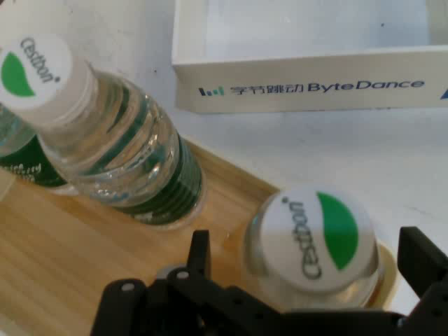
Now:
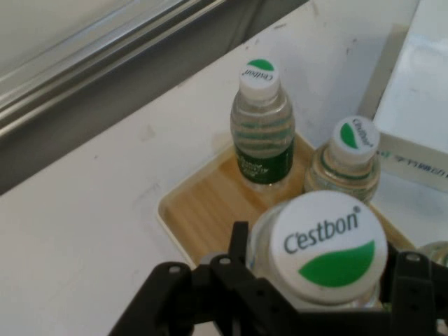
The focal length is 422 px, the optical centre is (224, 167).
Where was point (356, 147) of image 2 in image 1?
[32, 92]
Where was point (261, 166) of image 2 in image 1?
[22, 165]
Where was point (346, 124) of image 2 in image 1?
[10, 55]
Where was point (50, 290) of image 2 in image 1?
out of view
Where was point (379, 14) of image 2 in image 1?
out of view
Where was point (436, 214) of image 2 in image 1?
[317, 145]
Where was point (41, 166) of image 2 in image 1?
out of view
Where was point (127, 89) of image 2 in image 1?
out of view
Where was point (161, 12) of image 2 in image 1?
out of view
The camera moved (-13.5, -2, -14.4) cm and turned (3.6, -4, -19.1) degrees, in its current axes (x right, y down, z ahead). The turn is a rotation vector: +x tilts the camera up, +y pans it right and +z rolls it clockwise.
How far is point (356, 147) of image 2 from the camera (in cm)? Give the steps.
Match in image 1: (32, 92)
Lens distortion: small
Without the rotation = (32, 92) rotated by (-3.6, 4, 19.1) degrees = (97, 69)
Shift in x = 97 - 356 = -259 px
Pixels from centre = 97 - 224 = -127 px
Depth = (focal length * move right - pixels from centre * move ahead) / shift = (422 * (-13.5) - (-127) * (-14.4)) / (-259) = (-5697 - 1828.8) / (-259) = -7525.8 / (-259) = 29.1 cm
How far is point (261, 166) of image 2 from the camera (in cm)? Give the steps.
Match in image 1: (22, 165)
Lens distortion: small
Without the rotation = (22, 165) rotated by (-3.6, 4, 19.1) degrees = (64, 132)
Shift in x = 64 - 261 = -197 px
Pixels from centre = 64 - 224 = -160 px
Depth = (focal length * move right - pixels from centre * move ahead) / shift = (422 * (-13.5) - (-160) * (-14.4)) / (-197) = (-5697 - 2304) / (-197) = -8001 / (-197) = 40.6 cm
